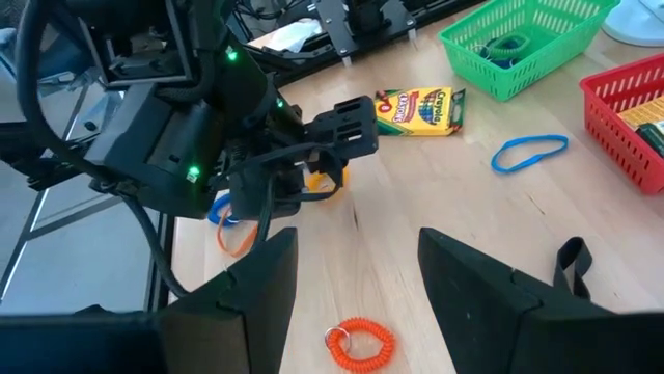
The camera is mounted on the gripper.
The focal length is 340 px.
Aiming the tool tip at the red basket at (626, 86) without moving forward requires 26.5 cm right and 3.2 cm up.
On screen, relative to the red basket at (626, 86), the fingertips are lower.
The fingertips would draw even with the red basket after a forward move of 22.9 cm.
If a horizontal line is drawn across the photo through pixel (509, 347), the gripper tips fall above it.
